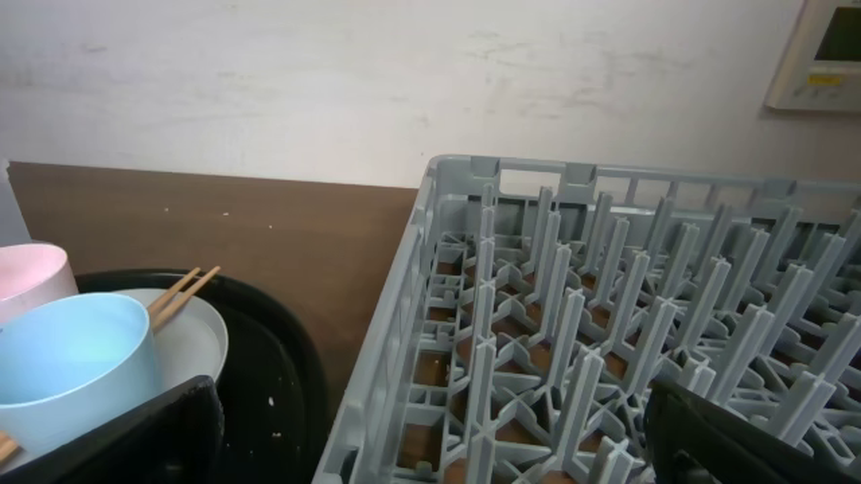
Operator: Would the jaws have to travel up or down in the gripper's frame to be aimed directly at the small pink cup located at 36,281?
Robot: down
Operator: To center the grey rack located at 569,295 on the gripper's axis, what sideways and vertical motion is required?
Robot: right: 8.4 cm; down: 6.6 cm
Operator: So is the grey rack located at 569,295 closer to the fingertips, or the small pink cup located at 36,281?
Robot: grey rack
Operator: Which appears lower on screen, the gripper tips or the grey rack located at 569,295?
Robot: the gripper tips
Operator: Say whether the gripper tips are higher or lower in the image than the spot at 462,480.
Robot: higher
